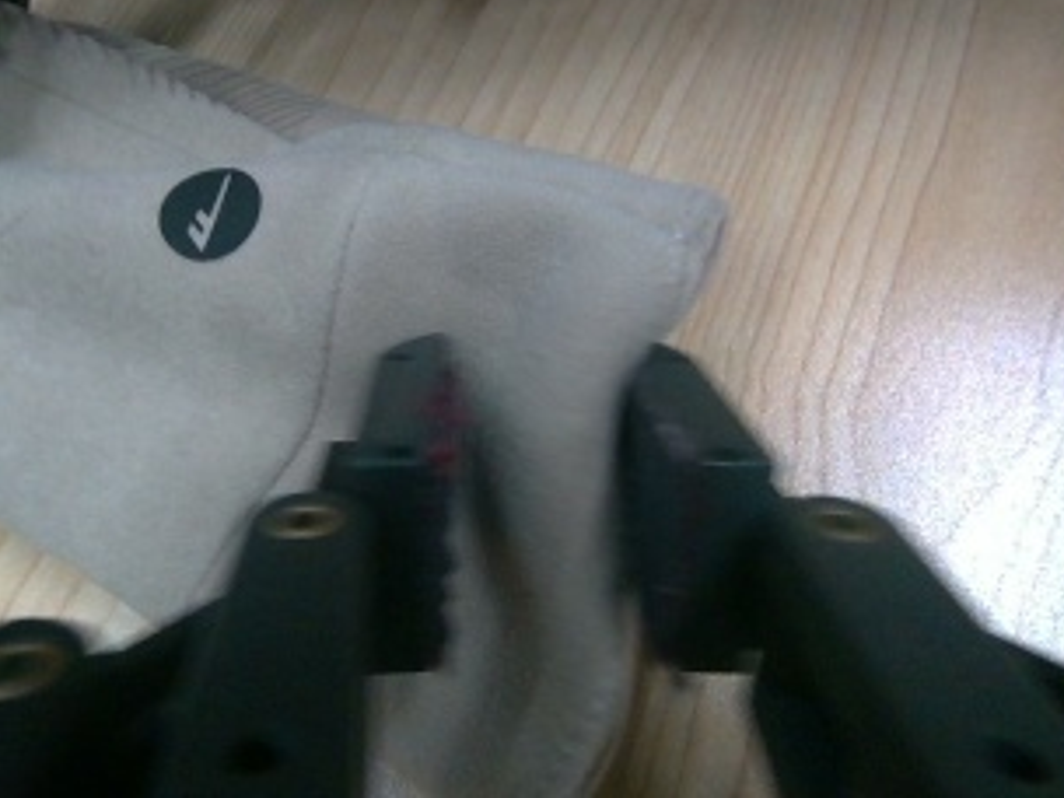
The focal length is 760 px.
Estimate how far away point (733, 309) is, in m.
0.118
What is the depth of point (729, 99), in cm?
13.3
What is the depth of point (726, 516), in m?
0.072
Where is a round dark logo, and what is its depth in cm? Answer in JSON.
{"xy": [215, 204], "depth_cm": 11.4}
